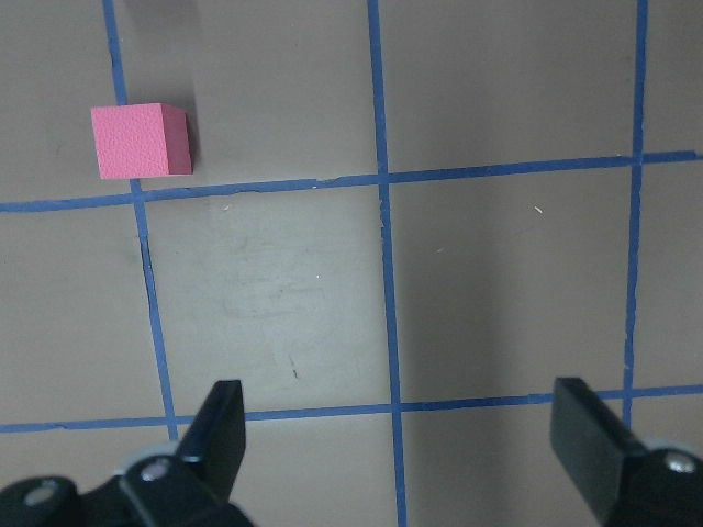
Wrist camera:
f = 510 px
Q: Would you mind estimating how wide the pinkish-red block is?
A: approx. 0.077 metres
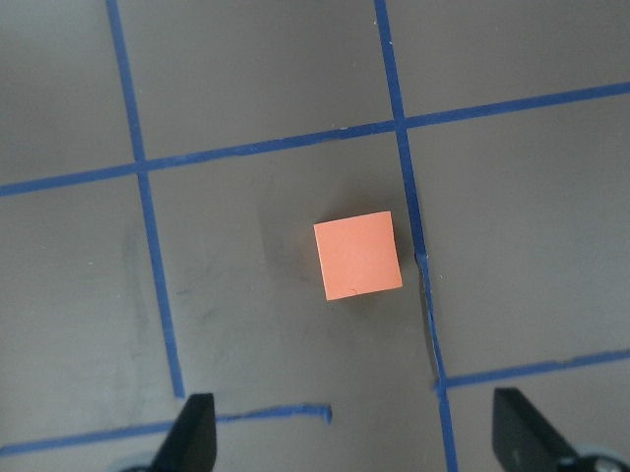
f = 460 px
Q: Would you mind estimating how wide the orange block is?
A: approx. 0.061 metres
